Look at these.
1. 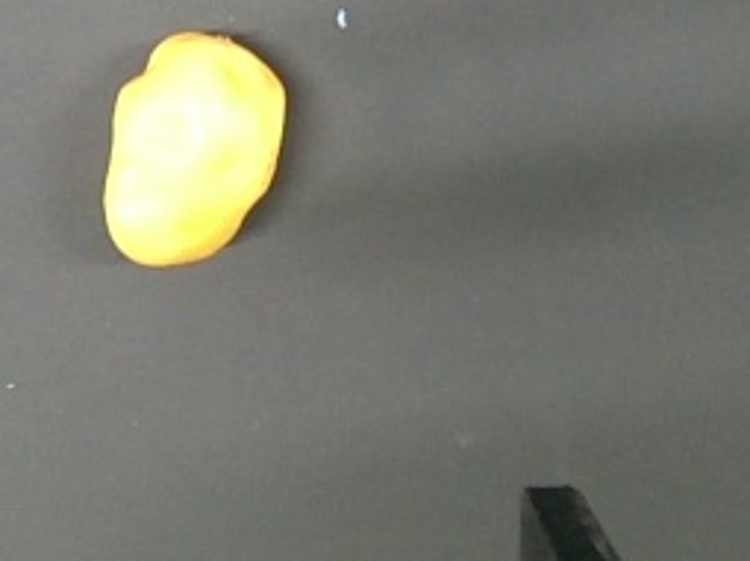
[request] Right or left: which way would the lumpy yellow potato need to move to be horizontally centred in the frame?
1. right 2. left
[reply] 1
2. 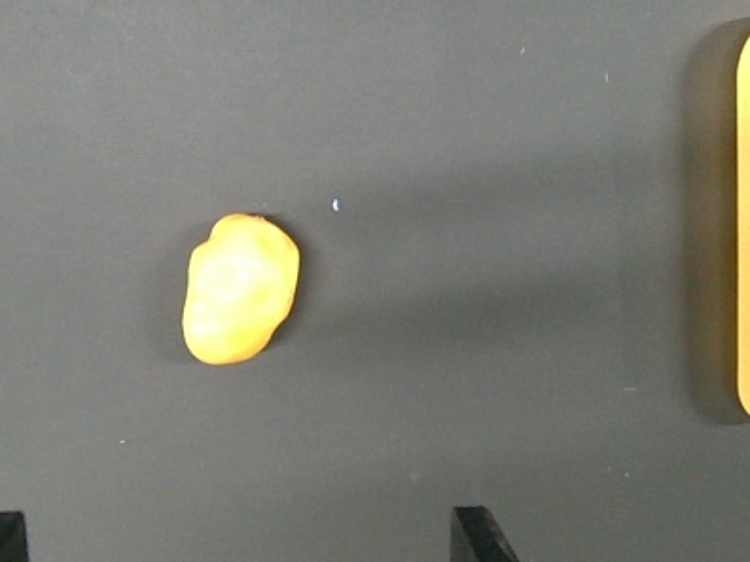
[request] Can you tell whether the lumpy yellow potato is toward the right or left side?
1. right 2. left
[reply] 2
